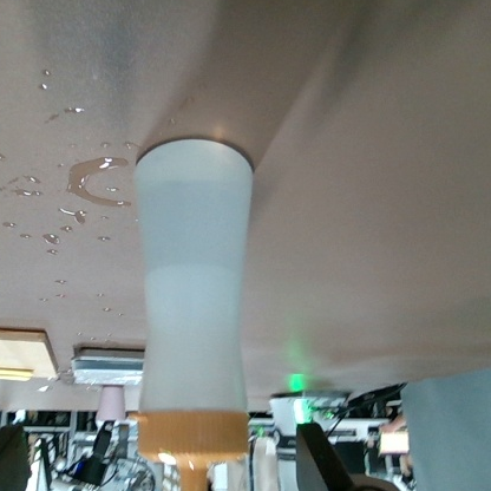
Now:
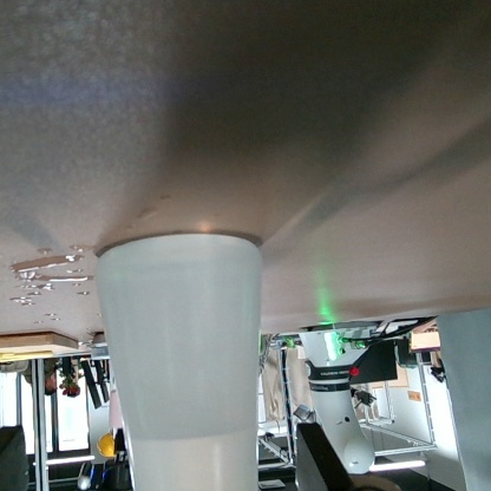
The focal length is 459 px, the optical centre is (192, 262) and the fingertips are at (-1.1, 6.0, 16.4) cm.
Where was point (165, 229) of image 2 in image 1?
[193, 131]
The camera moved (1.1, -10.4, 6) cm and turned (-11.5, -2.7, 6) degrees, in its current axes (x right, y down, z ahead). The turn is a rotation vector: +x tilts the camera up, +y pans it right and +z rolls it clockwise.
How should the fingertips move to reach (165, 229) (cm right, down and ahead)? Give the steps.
Match in image 1: (193, 131)
Lens distortion: small
With the camera's turn undone = (193, 131) rotated by (11.5, 2.7, -6) degrees = (196, 23)
Parallax in y = 23 - 229 = -206 px
Pixels from centre = 23 - 262 = -239 px
Depth = (focal length * move down - pixels from centre * move ahead) / parallax = (459 * (-10.4) - (-239) * 6) / (-206) = (-4773.6 - (-1434)) / (-206) = -3339.6 / (-206) = 16.2 cm
Right of the camera = (x - centre x) * depth / focal length = (165 - 192) * 16.2 / 459 = -1.0 cm
Down from the camera = (y - centre y) * depth / focal length = (229 - 262) * 16.2 / 459 = -1.2 cm
From the fingertips = (right, down, depth) - fingertips = (-1.0, -1.2, 16.2) - (-1.1, 6.0, 16.4) = (0.1, -7.2, -0.2) cm
Between the fingers? no
